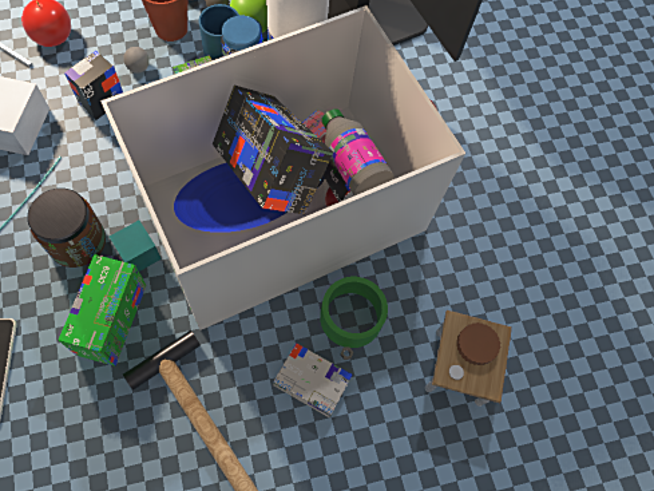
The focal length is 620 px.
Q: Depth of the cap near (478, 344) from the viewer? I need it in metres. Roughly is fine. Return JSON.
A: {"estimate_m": 0.82}
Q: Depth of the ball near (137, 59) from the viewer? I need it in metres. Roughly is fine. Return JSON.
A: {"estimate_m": 1.03}
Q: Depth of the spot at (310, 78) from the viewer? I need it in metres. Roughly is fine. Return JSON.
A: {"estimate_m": 0.94}
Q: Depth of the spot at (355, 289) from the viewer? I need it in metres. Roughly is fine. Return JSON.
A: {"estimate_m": 0.91}
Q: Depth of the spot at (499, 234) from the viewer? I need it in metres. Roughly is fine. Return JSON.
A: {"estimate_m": 0.98}
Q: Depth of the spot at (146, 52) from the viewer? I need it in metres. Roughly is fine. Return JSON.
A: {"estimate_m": 1.04}
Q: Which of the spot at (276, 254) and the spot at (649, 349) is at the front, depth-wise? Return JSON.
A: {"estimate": "spot at (276, 254)"}
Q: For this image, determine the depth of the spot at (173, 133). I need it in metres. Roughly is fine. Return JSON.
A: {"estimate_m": 0.89}
